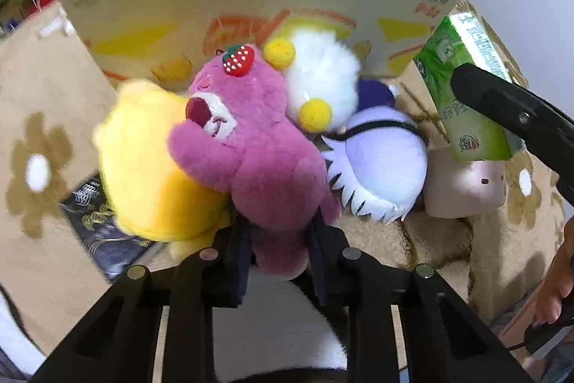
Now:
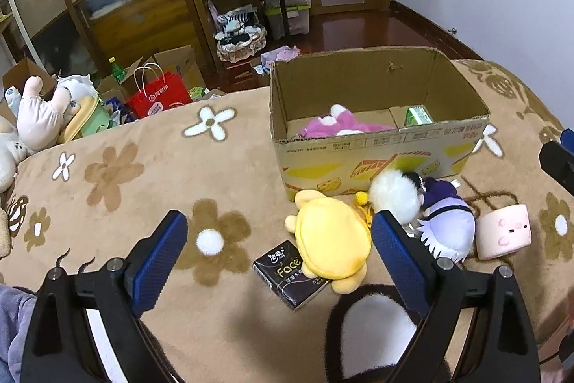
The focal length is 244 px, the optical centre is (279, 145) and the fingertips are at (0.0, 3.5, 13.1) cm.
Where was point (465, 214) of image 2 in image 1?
[411, 140]
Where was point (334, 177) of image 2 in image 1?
[176, 54]
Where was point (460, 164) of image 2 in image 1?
[403, 60]
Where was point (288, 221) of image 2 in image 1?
[97, 135]
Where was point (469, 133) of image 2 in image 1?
[426, 6]
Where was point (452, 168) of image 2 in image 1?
[390, 63]
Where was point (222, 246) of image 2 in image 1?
[48, 177]
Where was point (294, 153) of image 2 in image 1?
[87, 6]
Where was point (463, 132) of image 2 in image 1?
[418, 1]
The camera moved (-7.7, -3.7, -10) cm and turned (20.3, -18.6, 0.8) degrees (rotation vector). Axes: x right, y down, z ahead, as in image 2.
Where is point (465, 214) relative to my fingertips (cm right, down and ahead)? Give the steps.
In image 1: (411, 140)
Lens distortion: too large to triangulate
Depth by eye ≈ 18.5 cm
Right of the camera ≈ 18.8 cm
Down from the camera ≈ 7.0 cm
From the fingertips = (right, down, depth) − fingertips = (18.8, 7.0, 18.5) − (0.0, 3.5, 13.1) = (18.8, 3.5, 5.4) cm
Would the fingertips close on that exact spot? no
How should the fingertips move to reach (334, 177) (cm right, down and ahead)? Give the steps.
In image 1: (176, 54)
Lens distortion: too large to triangulate
Depth by eye ≈ 24.9 cm
Right of the camera ≈ 5.8 cm
Down from the camera ≈ 3.3 cm
From the fingertips = (right, down, depth) − fingertips = (5.8, 3.3, 24.9) − (0.0, 3.5, 13.1) = (5.8, -0.2, 11.8) cm
Would the fingertips close on that exact spot? no
